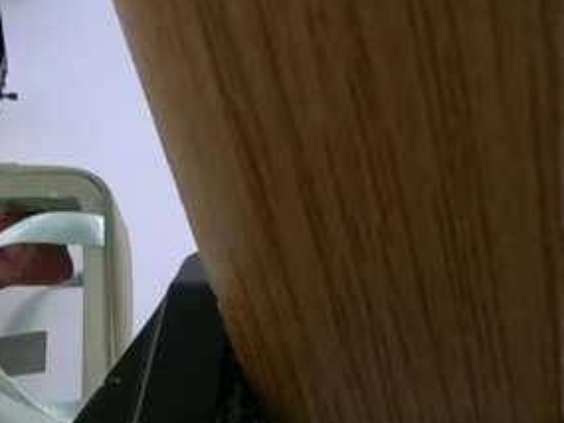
Input: How far back from the lens is the spot at x=188, y=356? (in centimeters) Don't use digits.
Output: seven centimetres
Input: Tell me how far into the scene the spot at x=12, y=234 sits, measured from the camera. (in centimeters) Don't use digits.
Output: fifty-three centimetres
Input: am i right that the spot at x=303, y=390 is further from camera than the spot at x=16, y=293
(Y/N)
Output: N
Input: Measure the spot at x=12, y=234 to the spot at x=188, y=356, straight line. (in centimeters) Don't use digits.
Output: fifty centimetres
